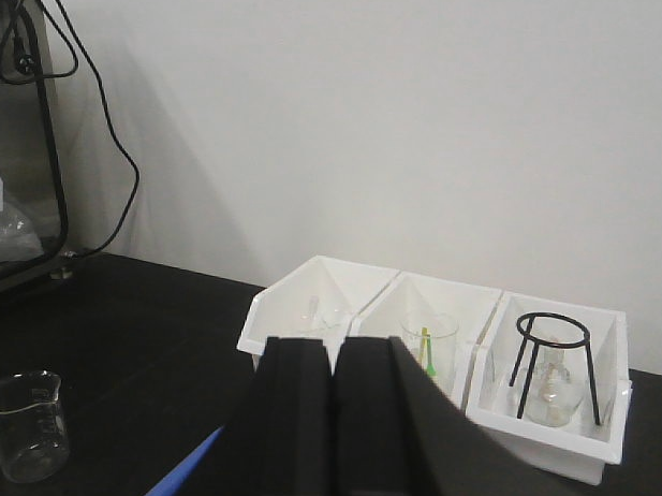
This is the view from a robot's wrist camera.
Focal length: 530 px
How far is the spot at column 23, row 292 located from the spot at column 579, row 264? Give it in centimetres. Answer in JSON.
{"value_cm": 101.3}
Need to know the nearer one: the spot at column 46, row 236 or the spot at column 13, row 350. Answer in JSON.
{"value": "spot at column 13, row 350"}
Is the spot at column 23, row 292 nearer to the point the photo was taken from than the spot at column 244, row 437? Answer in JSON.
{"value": false}
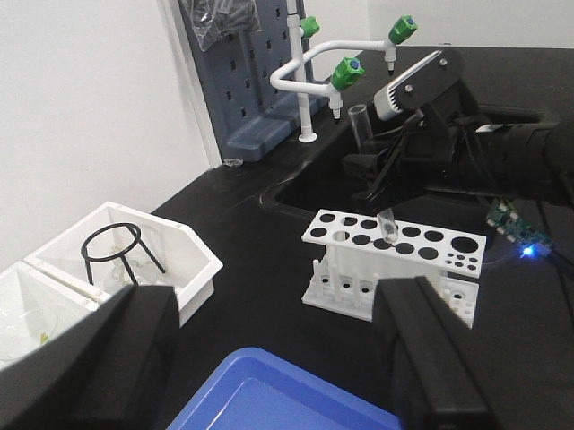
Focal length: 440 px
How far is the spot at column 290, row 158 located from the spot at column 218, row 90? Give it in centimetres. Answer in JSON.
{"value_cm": 21.5}
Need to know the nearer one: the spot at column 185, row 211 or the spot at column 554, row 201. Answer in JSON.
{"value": "spot at column 554, row 201"}
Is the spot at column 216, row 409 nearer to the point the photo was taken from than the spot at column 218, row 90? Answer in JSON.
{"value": true}
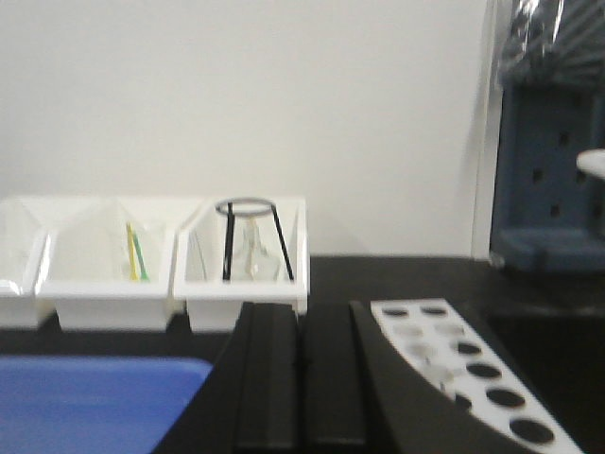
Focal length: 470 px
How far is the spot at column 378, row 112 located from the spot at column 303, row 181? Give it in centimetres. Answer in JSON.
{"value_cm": 16.9}
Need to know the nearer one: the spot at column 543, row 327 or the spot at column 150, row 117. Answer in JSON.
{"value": "spot at column 543, row 327"}
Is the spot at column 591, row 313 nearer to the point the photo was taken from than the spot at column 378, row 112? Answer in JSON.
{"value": true}
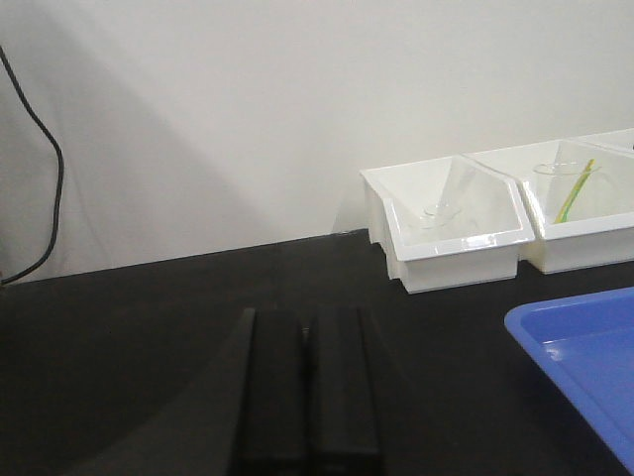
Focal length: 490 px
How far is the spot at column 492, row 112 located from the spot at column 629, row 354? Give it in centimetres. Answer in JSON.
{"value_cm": 47.5}
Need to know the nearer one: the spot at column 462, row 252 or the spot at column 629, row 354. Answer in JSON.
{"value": "spot at column 629, row 354"}
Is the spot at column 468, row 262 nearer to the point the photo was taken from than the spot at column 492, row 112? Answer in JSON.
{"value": true}
